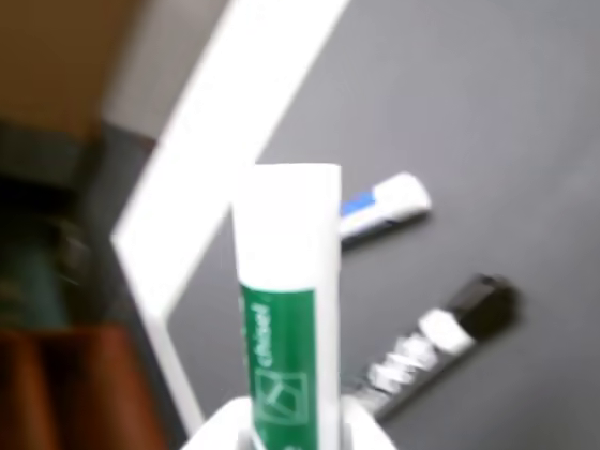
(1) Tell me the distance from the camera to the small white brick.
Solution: not in the image
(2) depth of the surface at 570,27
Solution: approximately 142 millimetres
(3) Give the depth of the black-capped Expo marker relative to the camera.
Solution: approximately 150 millimetres
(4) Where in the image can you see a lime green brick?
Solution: can't see any lime green brick
